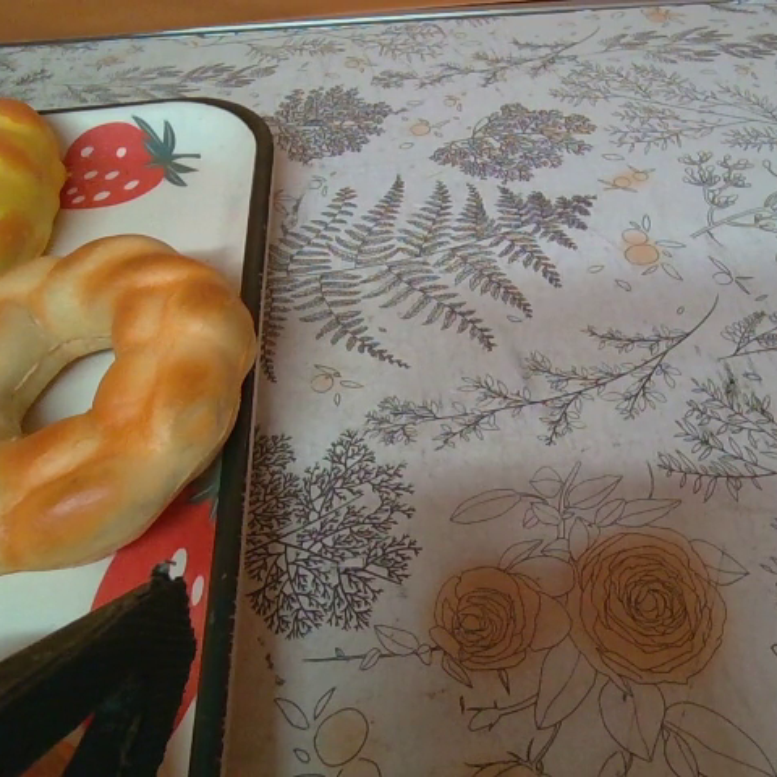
The lateral offset of the yellow croissant @ <12, 174> from the gripper fingertips is 16.7 cm to the left.
The lateral offset of the doughnut @ <55, 497> from the gripper fingertips is 10.0 cm to the left.
The axial distance from the jaws to the doughnut @ <55, 497> is 4.7 cm.
To be level with the yellow croissant @ <12, 174>, the gripper must still advance 16.0 cm.
For the arm to point straight at the yellow croissant @ <12, 174>, its up/down shift in the gripper's own frame is 4.2 cm up.
